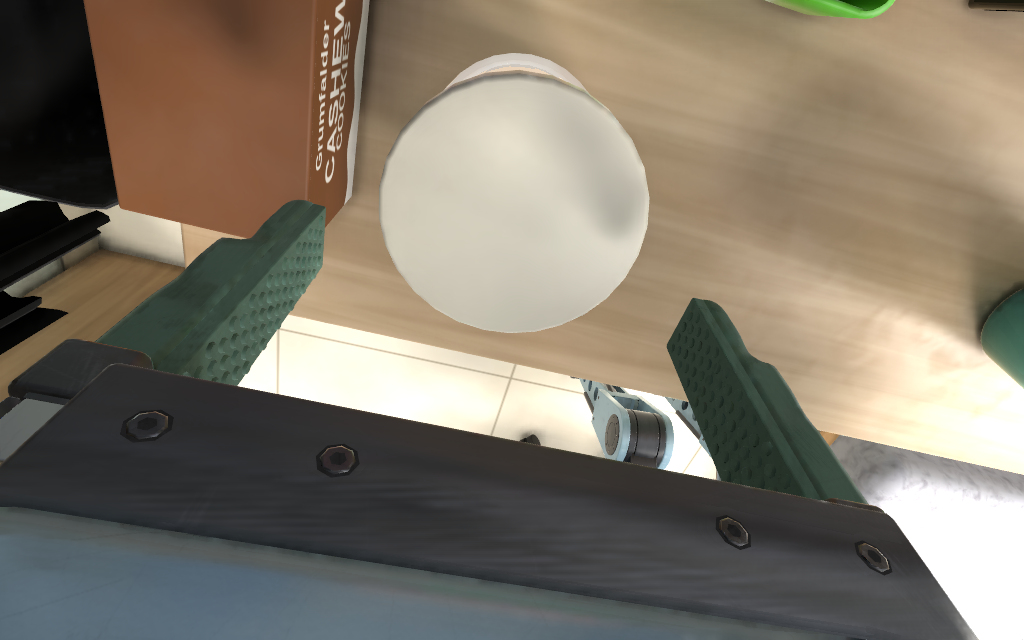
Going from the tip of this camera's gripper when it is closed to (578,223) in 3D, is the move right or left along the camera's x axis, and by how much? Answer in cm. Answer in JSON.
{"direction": "right", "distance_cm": 2.5}

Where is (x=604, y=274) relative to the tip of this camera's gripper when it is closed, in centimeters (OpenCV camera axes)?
(3.7, -0.6, 4.3)

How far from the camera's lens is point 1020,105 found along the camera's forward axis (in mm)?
259

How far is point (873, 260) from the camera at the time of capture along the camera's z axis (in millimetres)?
308

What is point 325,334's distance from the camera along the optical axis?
4.100 ft

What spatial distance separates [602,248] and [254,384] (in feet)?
4.523

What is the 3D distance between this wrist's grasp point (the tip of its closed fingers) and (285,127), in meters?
0.119

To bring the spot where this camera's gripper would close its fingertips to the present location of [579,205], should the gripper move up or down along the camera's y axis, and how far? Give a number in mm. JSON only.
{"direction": "up", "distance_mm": 30}

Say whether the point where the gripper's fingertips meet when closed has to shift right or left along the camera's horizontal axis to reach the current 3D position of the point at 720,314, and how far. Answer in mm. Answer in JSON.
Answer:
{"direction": "right", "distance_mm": 62}

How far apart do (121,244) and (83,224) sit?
2.818ft

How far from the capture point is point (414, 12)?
24.0 cm

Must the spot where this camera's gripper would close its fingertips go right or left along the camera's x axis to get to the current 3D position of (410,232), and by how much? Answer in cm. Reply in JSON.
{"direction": "left", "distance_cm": 3.7}

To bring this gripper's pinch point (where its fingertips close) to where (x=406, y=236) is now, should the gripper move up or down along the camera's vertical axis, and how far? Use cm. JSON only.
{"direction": "up", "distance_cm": 2.0}

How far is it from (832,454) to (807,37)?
229mm

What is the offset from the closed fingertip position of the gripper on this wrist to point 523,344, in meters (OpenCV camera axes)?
(0.009, 0.029, 0.194)

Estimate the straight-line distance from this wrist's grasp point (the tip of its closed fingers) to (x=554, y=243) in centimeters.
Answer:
4.3

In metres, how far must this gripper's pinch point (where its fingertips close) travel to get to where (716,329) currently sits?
0.061

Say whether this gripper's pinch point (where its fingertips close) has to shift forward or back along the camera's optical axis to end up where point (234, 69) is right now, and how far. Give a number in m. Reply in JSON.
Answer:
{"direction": "forward", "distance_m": 0.034}

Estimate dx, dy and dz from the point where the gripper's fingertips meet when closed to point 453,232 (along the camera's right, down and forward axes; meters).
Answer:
(-0.021, -0.021, 0.034)

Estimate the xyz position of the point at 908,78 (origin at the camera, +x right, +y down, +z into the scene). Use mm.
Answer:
(201, -122, 253)
